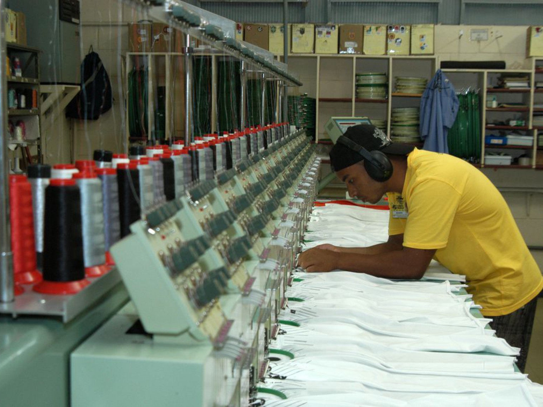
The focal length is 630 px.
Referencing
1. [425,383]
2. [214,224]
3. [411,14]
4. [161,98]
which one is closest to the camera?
[214,224]

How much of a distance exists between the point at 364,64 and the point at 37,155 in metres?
6.36

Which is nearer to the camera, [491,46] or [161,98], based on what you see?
[161,98]

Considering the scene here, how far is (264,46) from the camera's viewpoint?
6955 mm

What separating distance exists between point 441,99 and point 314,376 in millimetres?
5746

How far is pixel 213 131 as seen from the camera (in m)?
2.52

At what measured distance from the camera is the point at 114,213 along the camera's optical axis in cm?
117

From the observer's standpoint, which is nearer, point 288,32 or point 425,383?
point 425,383

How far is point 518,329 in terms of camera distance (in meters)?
2.75

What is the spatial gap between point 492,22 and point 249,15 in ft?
10.7

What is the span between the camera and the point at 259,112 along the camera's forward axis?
3.48 m

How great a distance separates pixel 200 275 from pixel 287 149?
228 centimetres

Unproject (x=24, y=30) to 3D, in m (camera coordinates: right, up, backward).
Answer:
(-2.18, 1.53, -5.51)

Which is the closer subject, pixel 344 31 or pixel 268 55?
pixel 268 55

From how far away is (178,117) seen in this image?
198 centimetres

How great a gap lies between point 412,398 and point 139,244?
819 mm

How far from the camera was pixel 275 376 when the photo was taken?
1.50 meters

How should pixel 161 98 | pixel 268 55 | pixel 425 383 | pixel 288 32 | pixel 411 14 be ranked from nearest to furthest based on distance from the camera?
pixel 425 383
pixel 161 98
pixel 268 55
pixel 288 32
pixel 411 14

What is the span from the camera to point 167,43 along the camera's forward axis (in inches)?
73.0

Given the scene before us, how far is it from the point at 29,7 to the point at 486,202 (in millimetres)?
4846

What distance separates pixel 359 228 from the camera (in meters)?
3.38

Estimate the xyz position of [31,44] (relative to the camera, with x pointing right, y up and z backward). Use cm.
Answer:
(-211, 140, -552)

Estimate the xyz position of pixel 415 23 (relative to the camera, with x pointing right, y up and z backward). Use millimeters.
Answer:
(1929, 2420, -8608)
